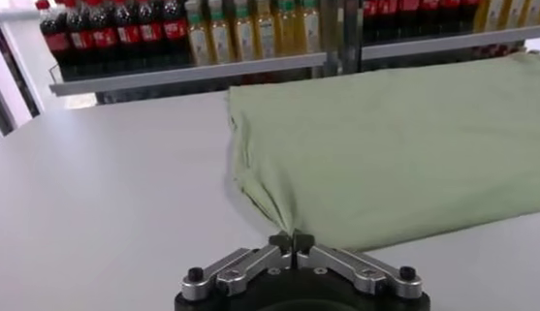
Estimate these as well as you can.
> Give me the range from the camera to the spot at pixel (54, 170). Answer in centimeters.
The spot at pixel (54, 170) sits 36.4 cm from the camera.
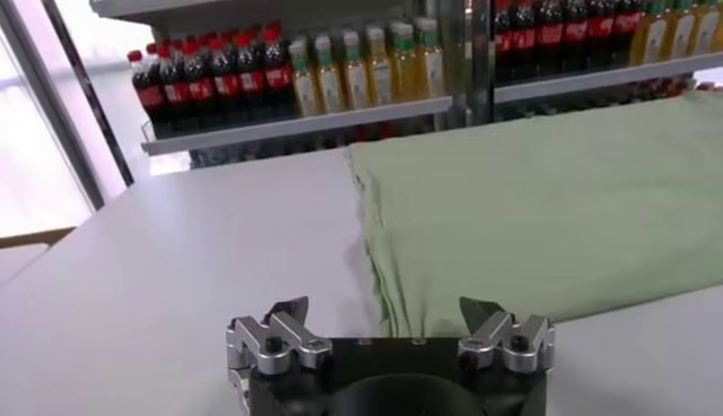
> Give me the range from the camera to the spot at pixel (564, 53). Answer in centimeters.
The spot at pixel (564, 53) sits 103.1 cm from the camera.
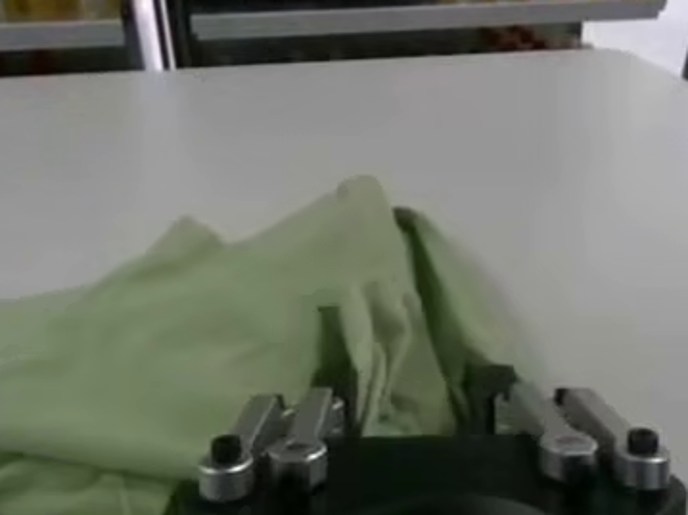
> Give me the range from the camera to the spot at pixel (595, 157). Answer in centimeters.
The spot at pixel (595, 157) sits 40.8 cm from the camera.
